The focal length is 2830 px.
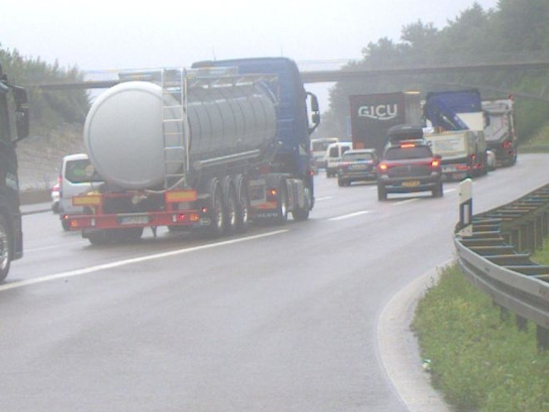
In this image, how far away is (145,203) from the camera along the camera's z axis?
54.0 m

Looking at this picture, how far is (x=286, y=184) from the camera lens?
2297 inches

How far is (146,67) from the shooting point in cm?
5321

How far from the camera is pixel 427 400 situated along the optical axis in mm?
19048

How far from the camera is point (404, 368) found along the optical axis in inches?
874

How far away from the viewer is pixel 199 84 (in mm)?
52071

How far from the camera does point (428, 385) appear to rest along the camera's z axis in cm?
2048

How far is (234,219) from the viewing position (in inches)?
2070

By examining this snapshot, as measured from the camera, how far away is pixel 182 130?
52.0 meters
